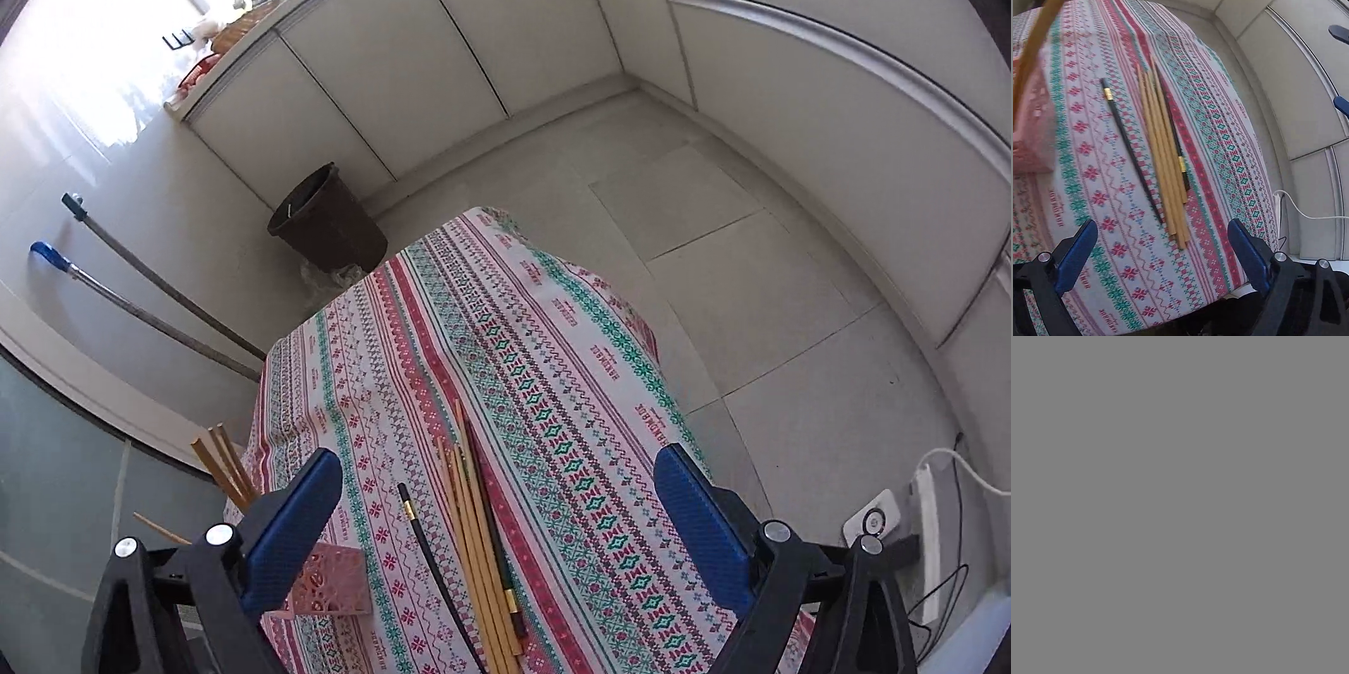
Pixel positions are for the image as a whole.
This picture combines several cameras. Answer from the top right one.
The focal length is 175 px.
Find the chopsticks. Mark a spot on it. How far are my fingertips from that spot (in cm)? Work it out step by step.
Where the fingertips would meet: pixel (1163, 220), depth ≈ 13.1 cm
Chopsticks: pixel (1164, 159), depth ≈ 20.1 cm
Ahead = object depth − fingertip depth = 20.1 − 13.1 = 7.0 cm
Right of the fingertips ≈ 0.1 cm
Down from the fingertips ≈ -5.2 cm
Straight-line distance = √(ahead² + right² + down²) = √(7.0² + 0.1² + (-5.2)²) = 8.7 cm
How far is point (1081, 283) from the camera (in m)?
0.14
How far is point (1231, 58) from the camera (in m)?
0.78
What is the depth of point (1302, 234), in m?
0.53
